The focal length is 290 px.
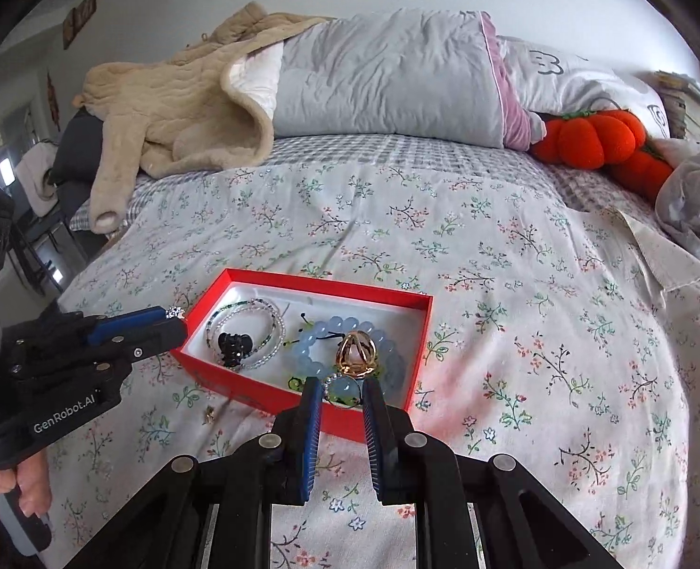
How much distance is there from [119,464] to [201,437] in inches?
3.72

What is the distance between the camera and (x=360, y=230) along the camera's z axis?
37.2cm

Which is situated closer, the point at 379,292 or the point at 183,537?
the point at 183,537

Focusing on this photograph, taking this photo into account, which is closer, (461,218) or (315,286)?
(315,286)

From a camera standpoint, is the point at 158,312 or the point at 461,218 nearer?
the point at 158,312

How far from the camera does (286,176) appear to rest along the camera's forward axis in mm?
455

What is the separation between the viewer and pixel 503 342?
0.216 meters

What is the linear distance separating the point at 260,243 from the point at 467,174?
32.9 centimetres

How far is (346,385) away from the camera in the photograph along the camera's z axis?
157 mm

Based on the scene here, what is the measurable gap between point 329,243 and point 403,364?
22.2cm

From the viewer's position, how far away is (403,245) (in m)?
0.345

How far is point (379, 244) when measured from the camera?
1.135 ft

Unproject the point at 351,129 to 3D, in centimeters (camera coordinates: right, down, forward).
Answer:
(0.7, -38.5, 65.0)

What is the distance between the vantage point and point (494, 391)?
7.29 inches

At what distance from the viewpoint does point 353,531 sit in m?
0.126

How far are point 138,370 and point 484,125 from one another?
720 mm

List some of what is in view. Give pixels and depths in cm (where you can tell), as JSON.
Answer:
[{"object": "grey pillow", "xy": [389, 74], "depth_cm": 53.8}, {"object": "orange pumpkin cushion", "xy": [597, 138]}, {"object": "beige fleece", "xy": [177, 117], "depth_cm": 72.1}]

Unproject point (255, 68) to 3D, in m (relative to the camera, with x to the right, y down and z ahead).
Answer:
(-0.246, -0.591, 0.596)
